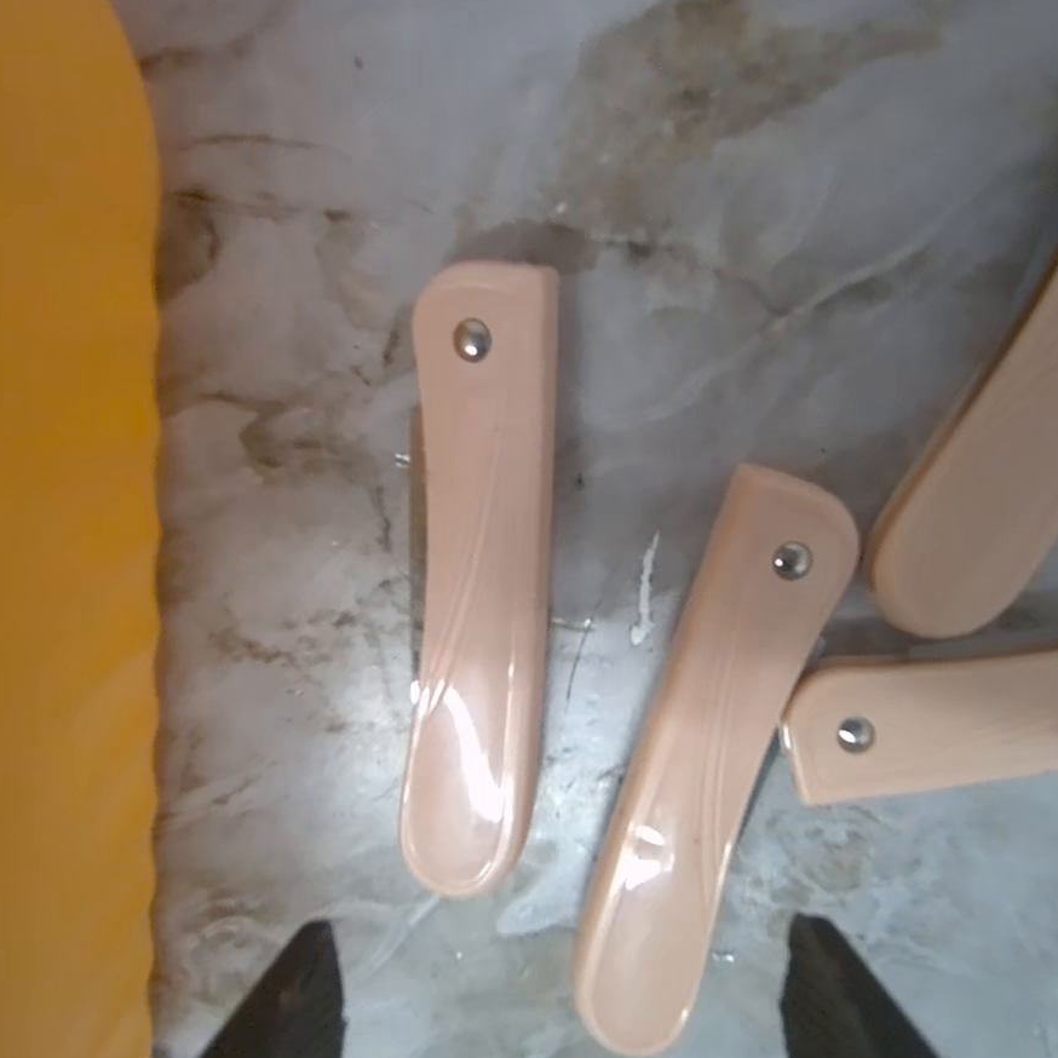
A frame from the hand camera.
Input: For a 0.8cm opening, is the salmon-pink plastic fruit knife located at (492,305) narrow enough?
Output: No.
Input: The salmon-pink plastic fruit knife located at (492,305) — depth in centimeters? No need to be exact. Digits only.
Output: 12
